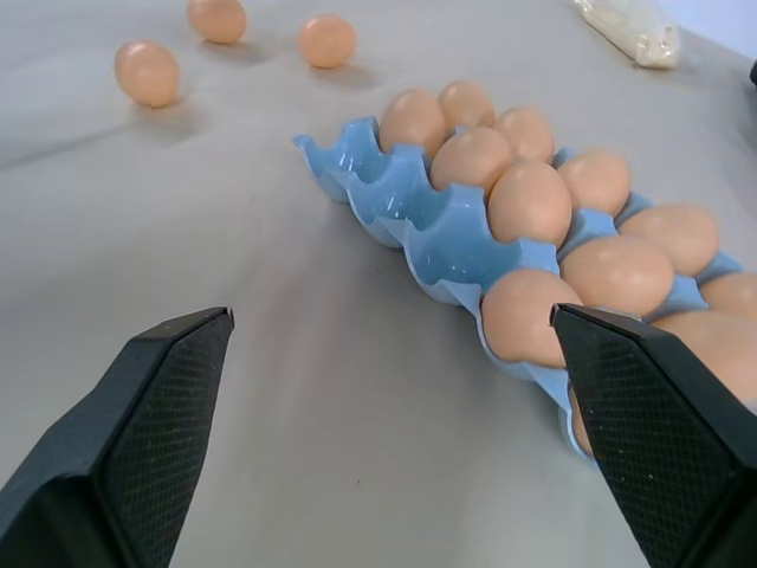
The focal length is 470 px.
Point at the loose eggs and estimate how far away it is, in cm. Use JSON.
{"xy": [148, 71], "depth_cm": 29.1}
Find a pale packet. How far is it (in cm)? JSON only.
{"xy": [632, 27], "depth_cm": 52.3}
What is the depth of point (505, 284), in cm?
18.8
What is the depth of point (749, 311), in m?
0.203
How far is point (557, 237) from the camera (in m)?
0.226
